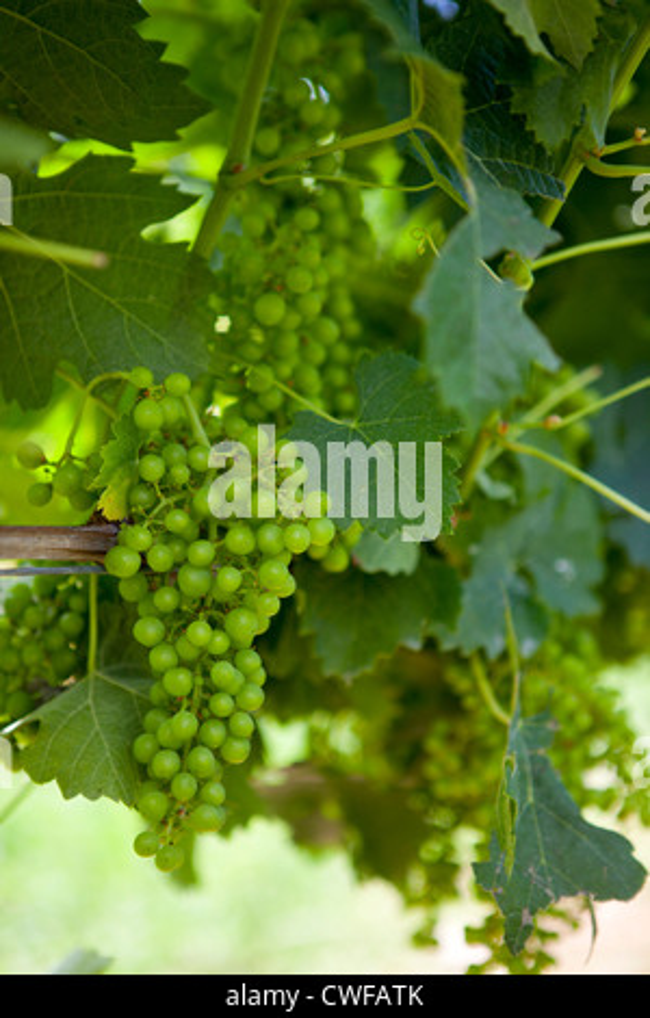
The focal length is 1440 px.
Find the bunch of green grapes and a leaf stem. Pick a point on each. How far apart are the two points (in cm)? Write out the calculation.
Bunch of green grapes: pixel (202, 607), depth: about 54.0 cm
Leaf stem: pixel (328, 150), depth: about 54.9 cm
Offset in the image plane: about 18.0 cm
Depth offset = 54.9 - 54.0 = 0.9 cm
Straight-line distance = sqrt(offset in the image plane^2 + depth offset^2) = sqrt(18.0^2 + 0.9^2) = 18.0 cm
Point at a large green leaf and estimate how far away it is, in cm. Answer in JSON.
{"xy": [477, 330], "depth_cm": 44.9}
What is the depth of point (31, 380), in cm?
59.1
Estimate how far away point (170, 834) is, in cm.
52.9
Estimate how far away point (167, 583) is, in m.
0.545
